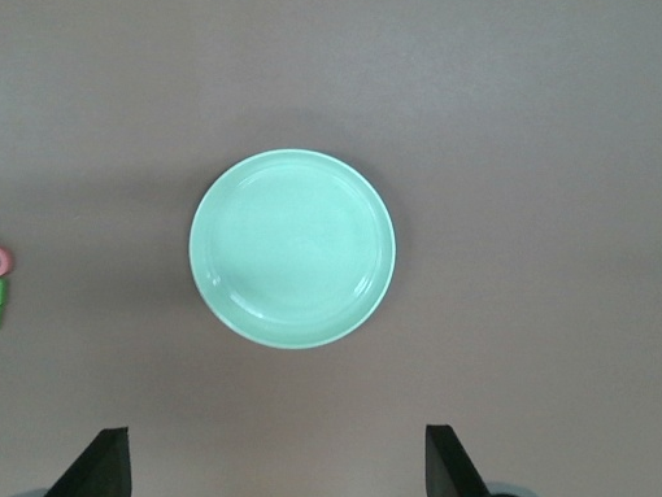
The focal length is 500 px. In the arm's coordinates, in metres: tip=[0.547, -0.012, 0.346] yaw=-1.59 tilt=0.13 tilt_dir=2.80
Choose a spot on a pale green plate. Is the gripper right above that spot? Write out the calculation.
Pale green plate: at (291, 238)
Where the gripper would land: (310, 229)
Offset right in the image ≈ -0.019 m
Offset up in the image ≈ -0.009 m
Image right, in the arm's axes = (cos(yaw), sin(yaw)) = (cos(-1.59), sin(-1.59)) = (-0.019, -1.000)
Image up, in the arm's axes = (-sin(yaw), cos(yaw)) = (1.000, -0.019)
Move = offset right × image right + offset up × image up = -0.019 × (-0.019, -1.000) + (-0.009) × (1.000, -0.019) = (-0.009, 0.019) m
Goal = tip + move = (0.547, -0.012) + (-0.009, 0.019) = (0.538, 0.007) m
Distance to move = √((-0.009)² + 0.019²) = 0.021 m
Lined up (within 0.02 m)? 0.021 ≥ 0.02, so no
